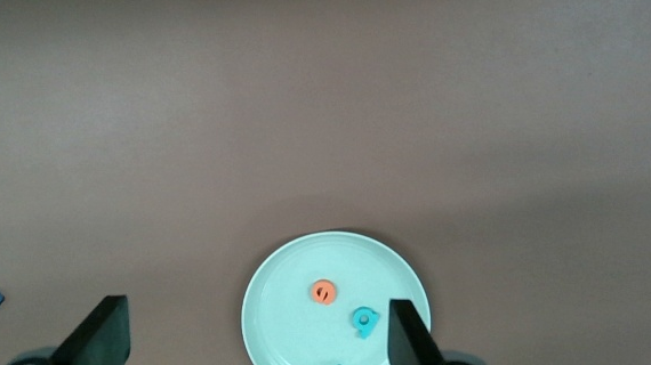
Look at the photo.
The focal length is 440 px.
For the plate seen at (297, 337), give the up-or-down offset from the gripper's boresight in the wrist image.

Down: 7.3 in

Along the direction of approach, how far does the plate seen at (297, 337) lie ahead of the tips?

12.0 in

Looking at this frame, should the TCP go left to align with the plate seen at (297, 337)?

Nope

